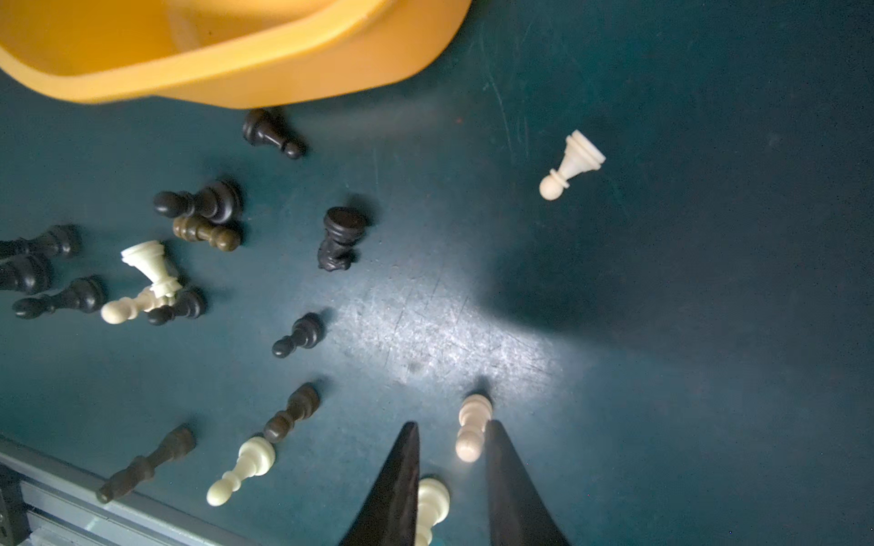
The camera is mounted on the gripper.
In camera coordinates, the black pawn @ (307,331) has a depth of 16.1 centimetres.
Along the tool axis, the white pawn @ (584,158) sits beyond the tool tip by 5.7 centimetres.
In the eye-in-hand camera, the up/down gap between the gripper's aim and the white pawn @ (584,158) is 7.1 centimetres up.
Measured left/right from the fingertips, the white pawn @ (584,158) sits 5.2 centimetres to the right.
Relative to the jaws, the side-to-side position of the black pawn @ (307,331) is 7.1 centimetres to the left.
